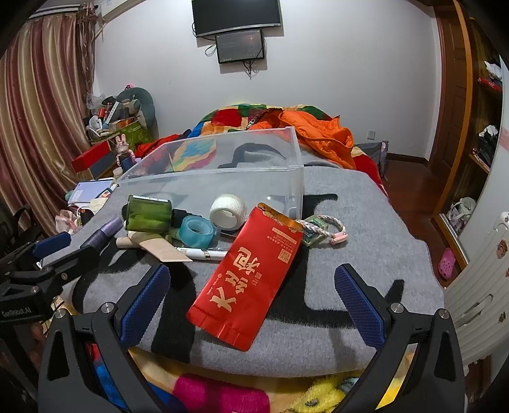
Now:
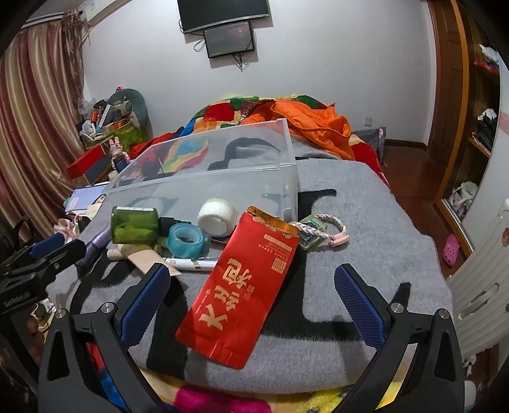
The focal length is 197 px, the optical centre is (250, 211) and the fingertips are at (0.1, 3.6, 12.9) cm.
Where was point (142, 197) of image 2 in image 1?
[151, 191]
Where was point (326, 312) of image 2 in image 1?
[326, 301]
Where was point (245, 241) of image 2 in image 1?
[255, 232]
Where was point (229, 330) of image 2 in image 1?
[237, 312]
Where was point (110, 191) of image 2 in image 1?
[123, 181]
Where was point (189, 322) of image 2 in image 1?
[200, 303]
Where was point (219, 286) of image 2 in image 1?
[230, 271]
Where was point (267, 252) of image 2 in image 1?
[274, 244]
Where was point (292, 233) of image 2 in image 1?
[297, 229]
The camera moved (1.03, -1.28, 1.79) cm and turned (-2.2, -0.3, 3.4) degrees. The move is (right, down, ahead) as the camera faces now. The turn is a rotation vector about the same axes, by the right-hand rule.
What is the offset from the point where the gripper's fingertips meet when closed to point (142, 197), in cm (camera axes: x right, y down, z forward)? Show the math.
Same point in image 1: (151, 191)
Lens distortion: too large to triangulate
Estimated depth ~ 21.7 cm
Right of the camera ~ -13.4 cm
Down from the camera ~ -1.7 cm
Offset = (right, down, depth) - fingertips = (-13.4, -1.7, 21.7) - (0.1, 3.6, 12.9) = (-13.5, -5.3, 8.8) cm
Between the fingers? no
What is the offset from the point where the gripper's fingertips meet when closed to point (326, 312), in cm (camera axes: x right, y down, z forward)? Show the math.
Same point in image 1: (326, 301)
Lens distortion: too large to triangulate
Estimated depth ~ 13.7 cm
Right of the camera ~ 6.2 cm
Down from the camera ~ 8.3 cm
Offset = (right, down, depth) - fingertips = (6.2, 8.3, 13.7) - (0.1, 3.6, 12.9) = (6.1, 4.7, 0.8) cm
Between the fingers? no
